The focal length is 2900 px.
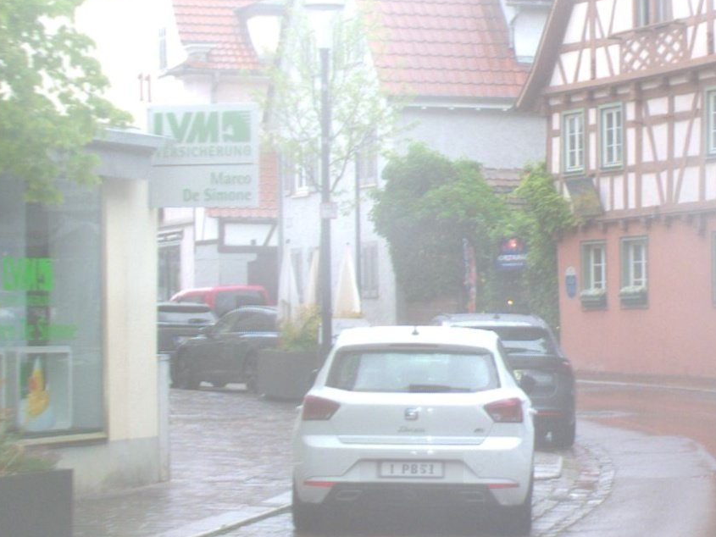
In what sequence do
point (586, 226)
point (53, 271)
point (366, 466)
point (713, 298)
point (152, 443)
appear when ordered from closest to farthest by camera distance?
point (366, 466) < point (53, 271) < point (152, 443) < point (713, 298) < point (586, 226)

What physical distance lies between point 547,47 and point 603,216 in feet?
35.6

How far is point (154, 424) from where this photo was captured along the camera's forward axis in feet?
79.5

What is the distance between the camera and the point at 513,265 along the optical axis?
59874mm

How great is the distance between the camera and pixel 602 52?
55.1m

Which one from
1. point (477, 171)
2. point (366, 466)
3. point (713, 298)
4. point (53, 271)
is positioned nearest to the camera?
point (366, 466)

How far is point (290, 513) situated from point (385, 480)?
4.43 ft

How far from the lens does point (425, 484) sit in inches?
786

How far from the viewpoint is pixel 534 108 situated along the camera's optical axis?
64.7m

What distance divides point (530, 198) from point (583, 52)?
6000 millimetres

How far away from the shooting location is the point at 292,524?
20.3 metres

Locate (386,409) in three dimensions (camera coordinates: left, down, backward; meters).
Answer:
(-0.20, 0.97, -20.01)

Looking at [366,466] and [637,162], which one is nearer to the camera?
[366,466]

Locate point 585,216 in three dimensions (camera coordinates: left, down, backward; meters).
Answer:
(-4.39, -1.00, -56.00)

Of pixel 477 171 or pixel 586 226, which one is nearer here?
pixel 586 226

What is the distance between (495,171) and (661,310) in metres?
8.90

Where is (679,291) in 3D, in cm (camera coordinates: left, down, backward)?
(-587, 42, -5293)

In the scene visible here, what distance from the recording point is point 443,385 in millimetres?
19917

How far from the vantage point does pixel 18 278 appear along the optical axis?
73.4 feet

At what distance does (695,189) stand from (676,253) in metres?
1.52

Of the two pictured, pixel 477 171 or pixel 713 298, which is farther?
pixel 477 171

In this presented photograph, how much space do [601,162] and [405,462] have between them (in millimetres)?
36082

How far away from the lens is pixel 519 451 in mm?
19954
